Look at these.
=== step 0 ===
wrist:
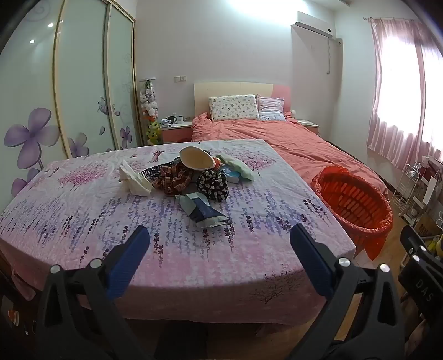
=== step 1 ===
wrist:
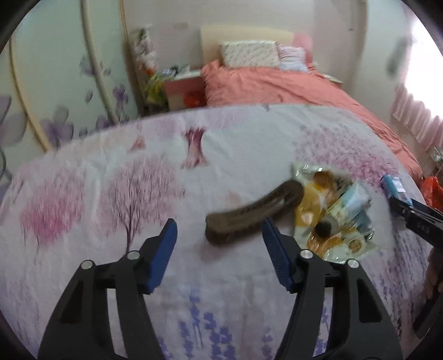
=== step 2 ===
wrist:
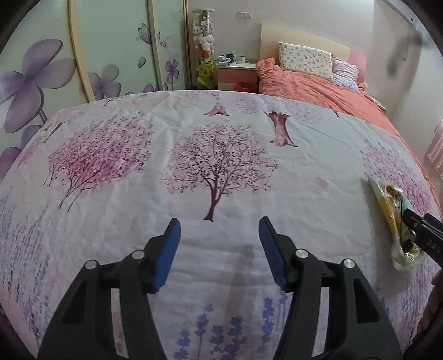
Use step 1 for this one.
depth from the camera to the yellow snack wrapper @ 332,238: 13 centimeters
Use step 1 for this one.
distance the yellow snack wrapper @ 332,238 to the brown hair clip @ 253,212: 9 centimeters
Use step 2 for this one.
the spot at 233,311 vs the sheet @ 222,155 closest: the spot at 233,311
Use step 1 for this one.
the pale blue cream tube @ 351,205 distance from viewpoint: 14 centimeters
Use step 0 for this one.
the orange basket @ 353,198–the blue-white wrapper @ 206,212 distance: 53 centimeters
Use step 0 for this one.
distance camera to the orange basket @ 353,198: 47 centimeters
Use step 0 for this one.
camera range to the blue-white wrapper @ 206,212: 28 centimeters
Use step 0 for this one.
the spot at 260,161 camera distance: 53 centimeters
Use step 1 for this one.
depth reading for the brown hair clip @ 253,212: 15 centimeters
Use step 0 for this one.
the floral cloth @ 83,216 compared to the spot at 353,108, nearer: the floral cloth @ 83,216
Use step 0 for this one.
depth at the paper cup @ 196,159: 38 centimeters
